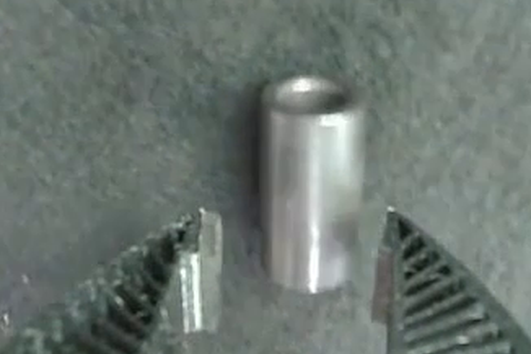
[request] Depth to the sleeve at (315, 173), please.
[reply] Around 13.4 centimetres.
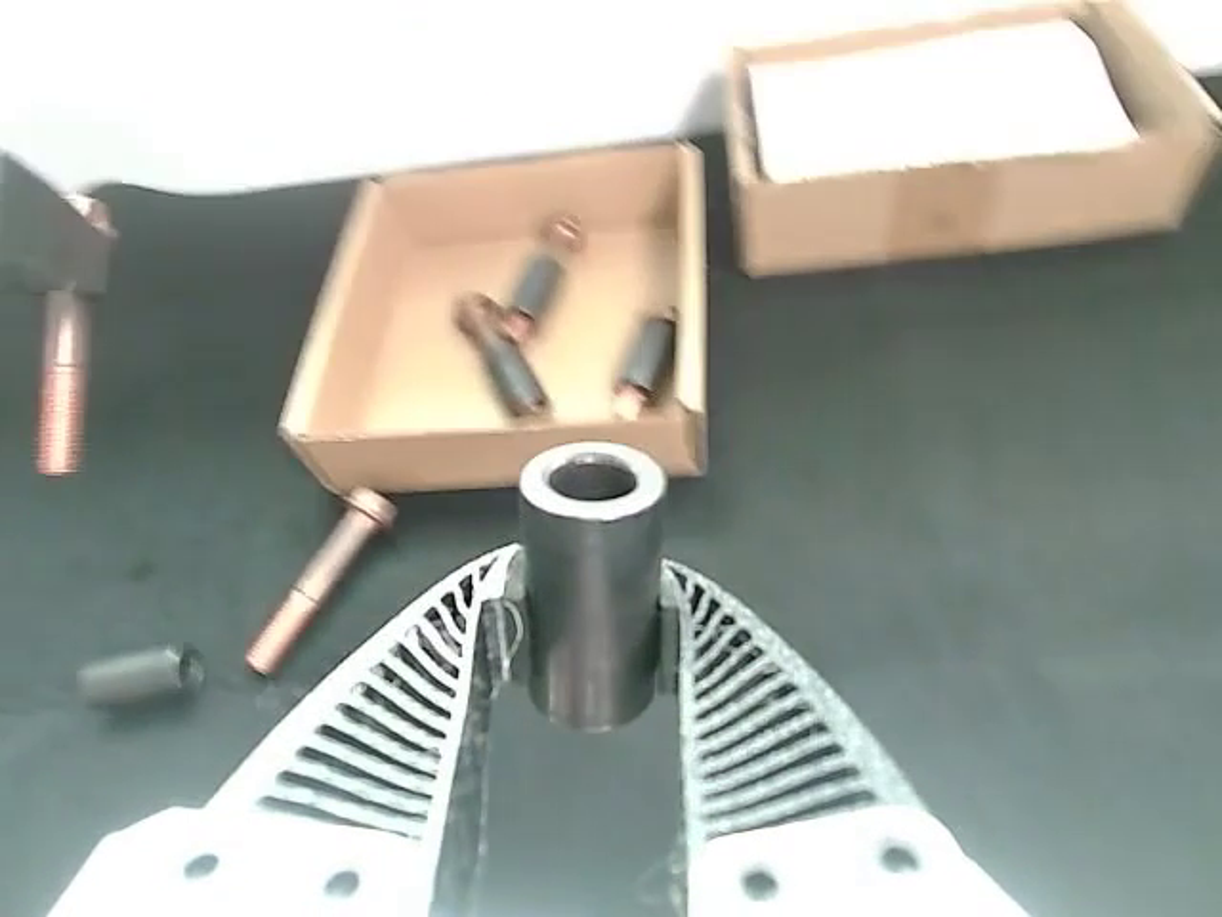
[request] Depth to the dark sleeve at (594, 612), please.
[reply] Around 11.9 centimetres.
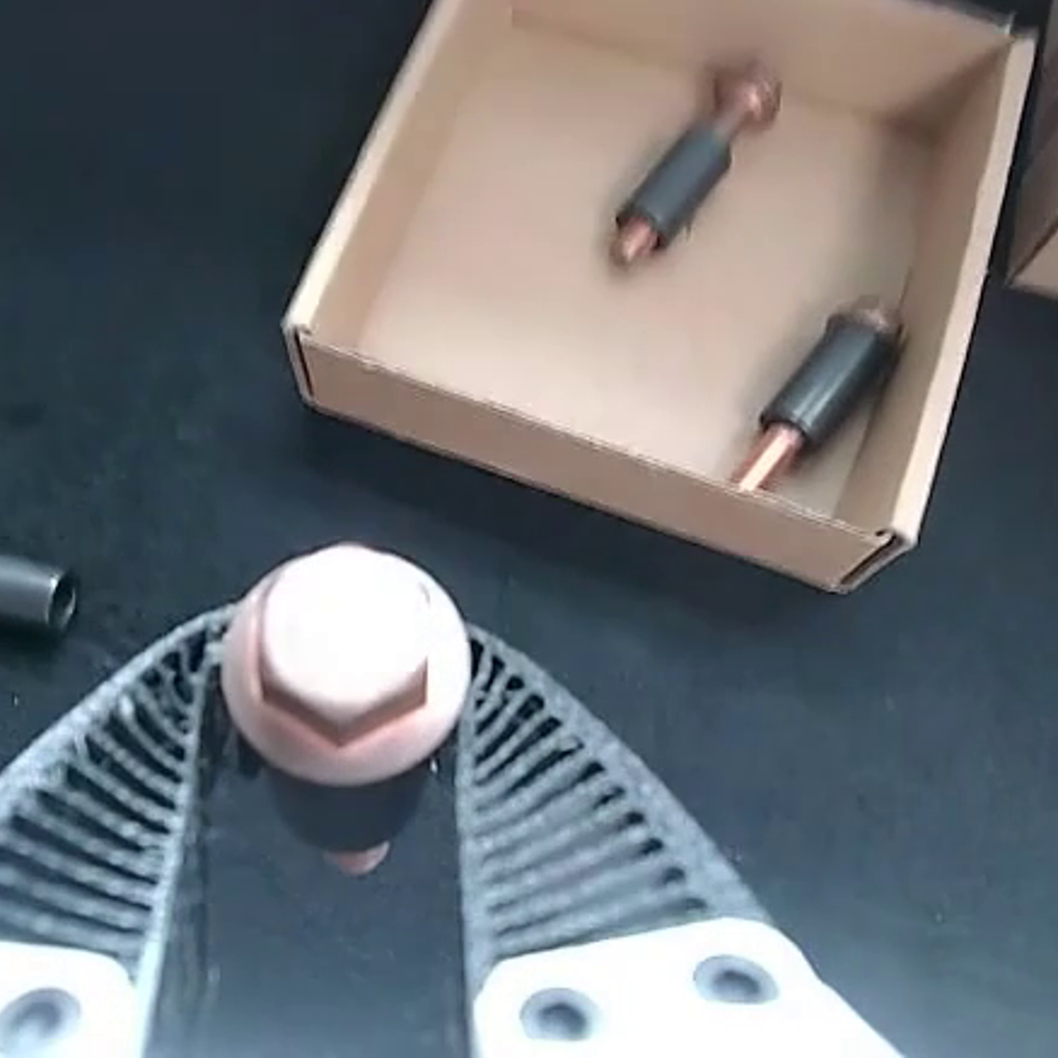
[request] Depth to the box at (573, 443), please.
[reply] Around 25.6 centimetres.
